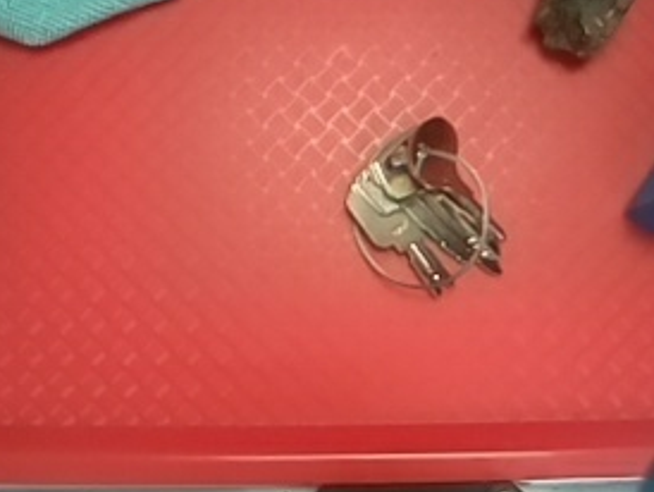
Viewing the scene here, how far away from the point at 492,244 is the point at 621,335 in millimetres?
59

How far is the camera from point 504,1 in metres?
0.30

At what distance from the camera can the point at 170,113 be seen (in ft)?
0.98

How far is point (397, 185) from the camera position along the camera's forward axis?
0.940 feet

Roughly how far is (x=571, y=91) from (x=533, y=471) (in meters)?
0.14

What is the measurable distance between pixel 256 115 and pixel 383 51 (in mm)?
53

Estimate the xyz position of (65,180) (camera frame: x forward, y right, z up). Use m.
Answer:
(0.296, -0.098, 0.025)

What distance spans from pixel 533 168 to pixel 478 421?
0.10 metres

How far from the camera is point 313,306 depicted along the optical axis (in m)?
0.29

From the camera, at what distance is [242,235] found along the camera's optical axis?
29.3cm

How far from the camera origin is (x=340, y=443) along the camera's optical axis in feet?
0.91

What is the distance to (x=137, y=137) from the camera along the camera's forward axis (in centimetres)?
29.7

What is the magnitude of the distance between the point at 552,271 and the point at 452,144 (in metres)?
0.06

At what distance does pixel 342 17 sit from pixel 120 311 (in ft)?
0.45

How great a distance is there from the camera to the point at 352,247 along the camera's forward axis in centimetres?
29.1

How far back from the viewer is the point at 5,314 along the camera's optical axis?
0.29m

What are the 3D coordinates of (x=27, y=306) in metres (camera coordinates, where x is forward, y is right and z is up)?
(0.293, -0.111, -0.022)

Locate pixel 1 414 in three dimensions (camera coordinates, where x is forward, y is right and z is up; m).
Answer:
(0.290, -0.121, -0.062)
